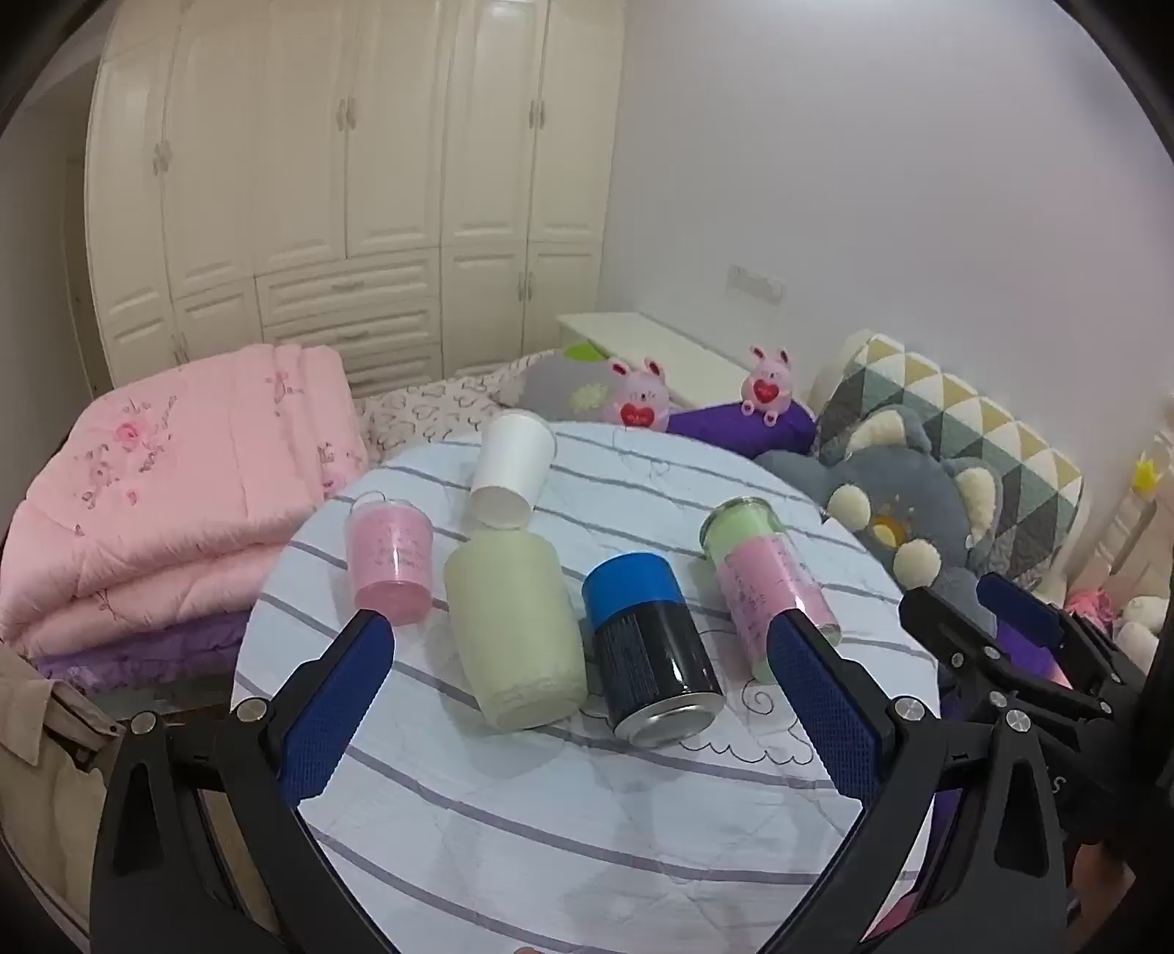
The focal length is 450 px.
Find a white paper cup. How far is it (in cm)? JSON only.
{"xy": [515, 459], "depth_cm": 36.6}
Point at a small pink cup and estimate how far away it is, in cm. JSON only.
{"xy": [389, 534], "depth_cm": 28.1}
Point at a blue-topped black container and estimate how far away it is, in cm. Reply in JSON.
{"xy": [662, 690], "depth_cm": 20.7}
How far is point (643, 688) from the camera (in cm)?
21.3
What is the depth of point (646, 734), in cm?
21.5
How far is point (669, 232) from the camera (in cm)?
156.3
